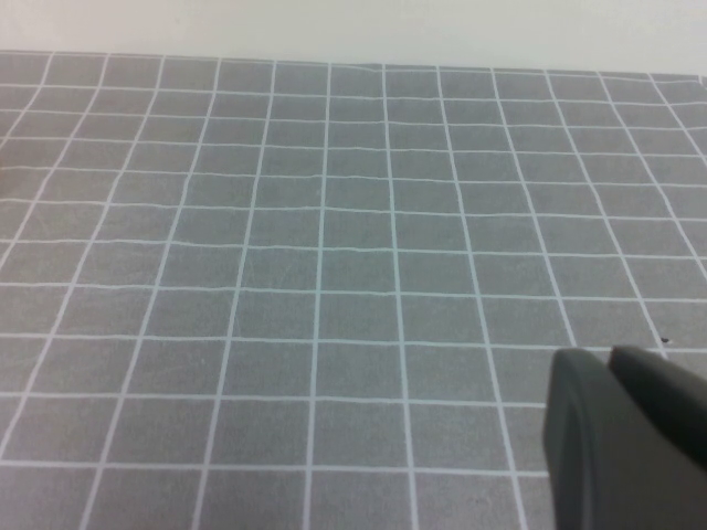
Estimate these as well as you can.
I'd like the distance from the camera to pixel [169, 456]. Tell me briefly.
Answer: Somewhere near 26.8 cm.
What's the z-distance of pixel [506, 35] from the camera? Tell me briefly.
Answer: 54.4 cm or so.
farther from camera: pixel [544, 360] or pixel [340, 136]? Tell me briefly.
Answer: Pixel [340, 136], by depth.
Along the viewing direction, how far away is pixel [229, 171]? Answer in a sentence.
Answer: I'd estimate 43.1 cm.
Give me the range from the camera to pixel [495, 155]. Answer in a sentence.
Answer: The camera is 46.2 cm from pixel [495, 155].
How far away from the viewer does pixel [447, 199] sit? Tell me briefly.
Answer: 41.9 cm or so.
